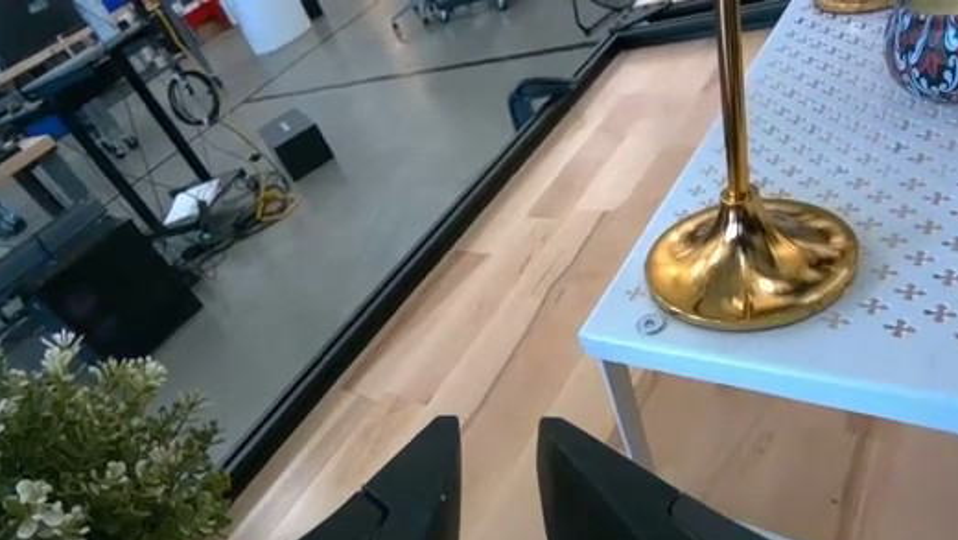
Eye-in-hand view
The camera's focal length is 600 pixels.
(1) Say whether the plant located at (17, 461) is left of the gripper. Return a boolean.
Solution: true
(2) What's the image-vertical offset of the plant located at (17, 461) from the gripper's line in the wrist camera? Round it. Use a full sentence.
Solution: Viewed through the wrist-mounted camera, the plant located at (17, 461) is displaced vertically from the gripper's boresight by 8 cm down.
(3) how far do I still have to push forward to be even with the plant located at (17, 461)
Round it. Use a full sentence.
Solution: The forward distance from the fingertips along the approach axis to the plant located at (17, 461) is 12 cm.
